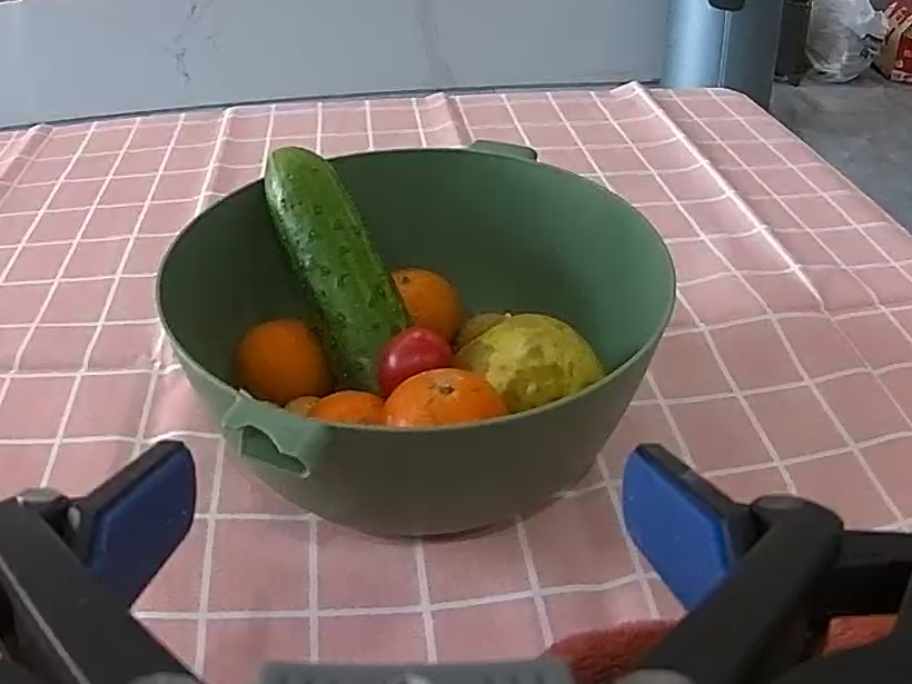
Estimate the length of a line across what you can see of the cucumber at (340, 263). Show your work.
Real span ≈ 3.3 cm
Opposite edges: (301, 280), (375, 249)
Span in the image = √((375 − 301)² + (280 − 249)²) = 80 px
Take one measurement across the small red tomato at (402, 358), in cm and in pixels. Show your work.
Real span ≈ 2.7 cm
Opposite edges: (377, 370), (445, 339)
Span in the image = √((445 − 377)² + (370 − 339)²) = 75 px
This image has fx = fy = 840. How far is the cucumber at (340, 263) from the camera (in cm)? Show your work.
Depth = focal length × real span ÷ span in the image = 840 × 3.3 ÷ 80 = 34.6 cm
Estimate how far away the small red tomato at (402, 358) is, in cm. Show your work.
Depth = focal length × real span ÷ span in the image = 840 × 2.7 ÷ 75 = 30.2 cm
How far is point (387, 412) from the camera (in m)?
0.270
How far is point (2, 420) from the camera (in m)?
0.352
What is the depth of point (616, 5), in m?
1.811
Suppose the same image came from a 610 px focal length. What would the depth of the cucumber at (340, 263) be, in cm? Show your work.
Depth = focal length × real span ÷ span in the image = 610 × 3.3 ÷ 80 = 25.2 cm
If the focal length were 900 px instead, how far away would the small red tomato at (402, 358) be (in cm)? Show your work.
Depth = focal length × real span ÷ span in the image = 900 × 2.7 ÷ 75 = 32.4 cm
